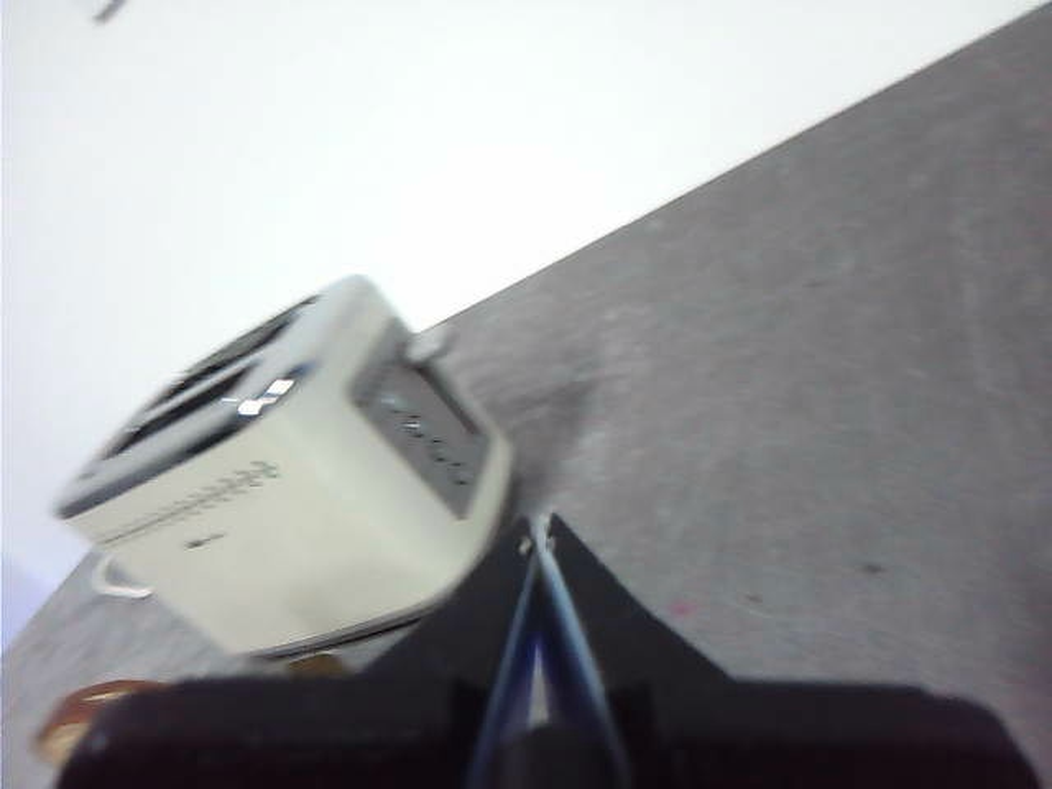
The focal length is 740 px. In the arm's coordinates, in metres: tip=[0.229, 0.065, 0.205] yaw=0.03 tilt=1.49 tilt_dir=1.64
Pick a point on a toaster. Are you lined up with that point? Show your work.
Toaster: pixel (304, 492)
Going straight down, the gripper lands: below the picture
Offset right in the picture ≈ -0.182 m
Offset up in the picture ≈ 0.239 m
Picture right, in the arm's axes = (cos(yaw), sin(yaw)) = (cos(0.03), sin(0.03)) = (1.000, 0.030)
Picture up, in the arm's axes = (-sin(yaw), cos(yaw)) = (-0.030, 1.000)
Move = offset right × picture right + offset up × picture up = -0.182 × (1.000, 0.030) + 0.239 × (-0.030, 1.000) = (-0.189, 0.234) m
Target = tip + move = (0.229, 0.065) + (-0.189, 0.234) = (0.040, 0.299) m
Length of the move = √((-0.189)² + 0.234²) = 0.301 m
Lined up (within 0.02 m)? 0.301 ≥ 0.02, so no
